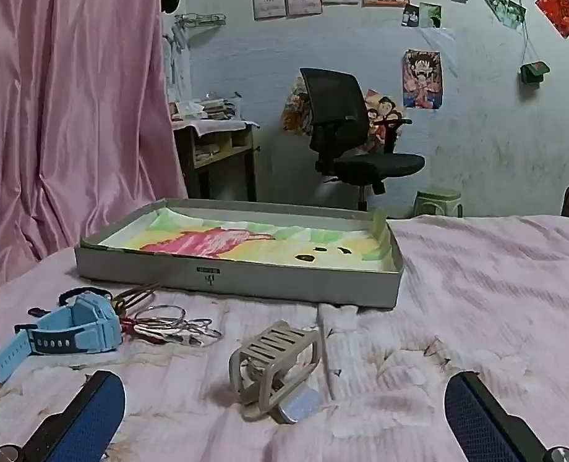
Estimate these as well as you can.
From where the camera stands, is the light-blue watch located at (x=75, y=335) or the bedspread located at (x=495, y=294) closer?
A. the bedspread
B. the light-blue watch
B

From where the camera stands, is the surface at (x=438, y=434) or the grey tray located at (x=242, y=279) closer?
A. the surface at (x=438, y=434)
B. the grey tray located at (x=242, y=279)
A

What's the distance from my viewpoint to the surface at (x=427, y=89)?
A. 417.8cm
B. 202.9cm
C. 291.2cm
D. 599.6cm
B

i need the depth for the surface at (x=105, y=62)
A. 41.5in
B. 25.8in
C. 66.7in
A

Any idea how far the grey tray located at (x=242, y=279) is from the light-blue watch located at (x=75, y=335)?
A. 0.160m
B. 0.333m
A

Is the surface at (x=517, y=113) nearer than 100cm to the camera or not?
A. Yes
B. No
B

